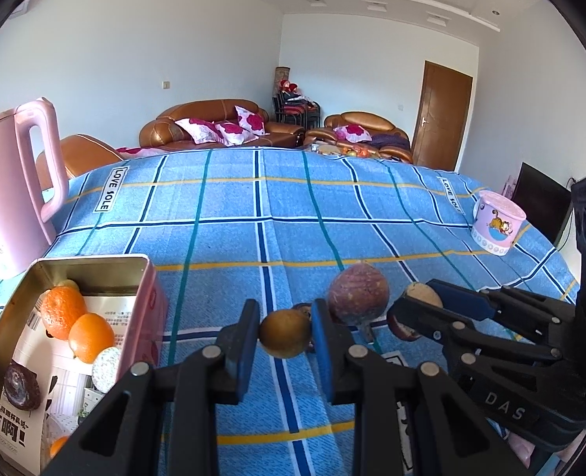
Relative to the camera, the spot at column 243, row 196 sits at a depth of 0.316 meters.
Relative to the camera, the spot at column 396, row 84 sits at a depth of 3.152 meters.
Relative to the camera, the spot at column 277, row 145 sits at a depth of 2.700 meters.
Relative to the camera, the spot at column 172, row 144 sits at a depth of 1.847 meters.
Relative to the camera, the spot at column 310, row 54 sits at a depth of 3.389 meters.
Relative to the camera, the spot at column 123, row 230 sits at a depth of 0.248 meters.
